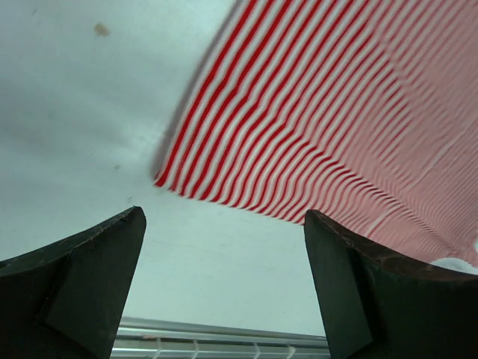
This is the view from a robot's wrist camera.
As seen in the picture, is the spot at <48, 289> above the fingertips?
no
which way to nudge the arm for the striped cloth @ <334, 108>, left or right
right
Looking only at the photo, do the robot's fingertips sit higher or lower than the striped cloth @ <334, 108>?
lower
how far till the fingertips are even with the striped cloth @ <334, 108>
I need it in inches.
4.1
